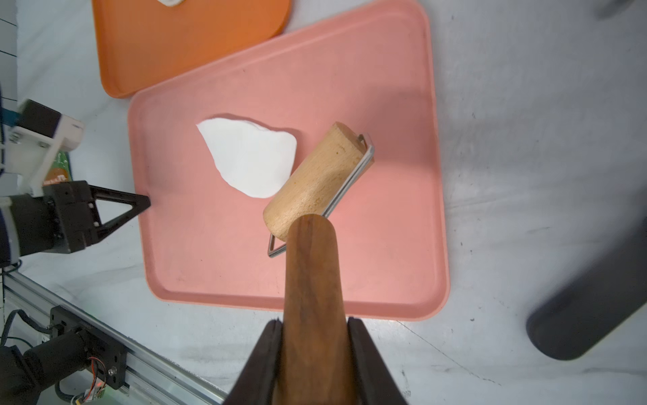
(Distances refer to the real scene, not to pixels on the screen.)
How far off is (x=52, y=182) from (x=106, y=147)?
14.9 cm

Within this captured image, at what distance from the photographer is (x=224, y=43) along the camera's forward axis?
268mm

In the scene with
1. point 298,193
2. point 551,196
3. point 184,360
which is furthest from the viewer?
point 184,360

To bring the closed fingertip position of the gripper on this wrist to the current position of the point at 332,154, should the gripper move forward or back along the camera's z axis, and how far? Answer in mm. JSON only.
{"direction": "forward", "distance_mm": 49}

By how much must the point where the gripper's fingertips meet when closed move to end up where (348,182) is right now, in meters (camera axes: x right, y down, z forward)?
(0.020, -0.063, 0.044)

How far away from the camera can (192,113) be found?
28.9 cm

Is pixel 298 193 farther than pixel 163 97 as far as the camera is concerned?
No

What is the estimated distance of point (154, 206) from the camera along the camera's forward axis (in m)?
0.321

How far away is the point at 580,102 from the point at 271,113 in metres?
0.262

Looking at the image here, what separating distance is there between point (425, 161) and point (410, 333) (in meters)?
0.152

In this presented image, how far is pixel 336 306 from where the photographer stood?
7.8 centimetres

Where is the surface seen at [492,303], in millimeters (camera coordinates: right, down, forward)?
(152, 80, 192)

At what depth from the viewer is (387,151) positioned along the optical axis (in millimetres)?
213

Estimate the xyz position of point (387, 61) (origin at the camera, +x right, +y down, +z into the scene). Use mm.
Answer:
(67, -122, 209)

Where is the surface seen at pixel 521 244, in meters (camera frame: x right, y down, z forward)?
(0.168, 0.032, 0.184)

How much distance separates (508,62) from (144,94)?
415mm

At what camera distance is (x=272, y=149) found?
0.252m

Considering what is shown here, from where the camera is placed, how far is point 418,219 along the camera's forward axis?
20.8cm

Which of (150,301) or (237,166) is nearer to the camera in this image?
(237,166)

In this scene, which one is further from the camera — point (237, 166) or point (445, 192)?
point (237, 166)

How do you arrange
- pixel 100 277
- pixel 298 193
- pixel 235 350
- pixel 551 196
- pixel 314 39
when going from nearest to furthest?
pixel 298 193, pixel 551 196, pixel 314 39, pixel 235 350, pixel 100 277

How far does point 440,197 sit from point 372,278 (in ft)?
0.312

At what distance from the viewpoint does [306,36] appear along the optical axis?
0.232 meters

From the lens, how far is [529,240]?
18.2 centimetres

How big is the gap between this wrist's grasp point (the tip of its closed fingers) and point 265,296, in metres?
0.190

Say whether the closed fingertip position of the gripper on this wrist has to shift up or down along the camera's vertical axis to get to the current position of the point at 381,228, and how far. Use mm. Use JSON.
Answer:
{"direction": "up", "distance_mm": 27}

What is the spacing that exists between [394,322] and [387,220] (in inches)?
3.68
